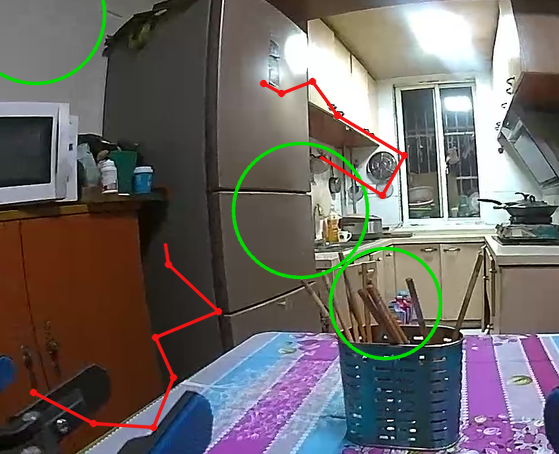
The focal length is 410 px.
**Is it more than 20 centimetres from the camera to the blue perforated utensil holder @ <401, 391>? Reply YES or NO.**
YES

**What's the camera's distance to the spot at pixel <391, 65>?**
334.2 centimetres, roughly.

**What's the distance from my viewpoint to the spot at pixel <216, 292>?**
About 115.8 centimetres.

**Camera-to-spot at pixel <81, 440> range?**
The camera is 87.6 centimetres from the spot at pixel <81, 440>.

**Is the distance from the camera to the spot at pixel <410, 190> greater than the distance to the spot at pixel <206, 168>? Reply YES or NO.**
YES

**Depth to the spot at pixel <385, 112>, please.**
The depth is 373.1 centimetres.

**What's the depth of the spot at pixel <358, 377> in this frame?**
Estimated at 44.3 centimetres.

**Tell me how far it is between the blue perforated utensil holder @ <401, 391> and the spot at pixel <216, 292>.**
Looks like 80.8 centimetres.

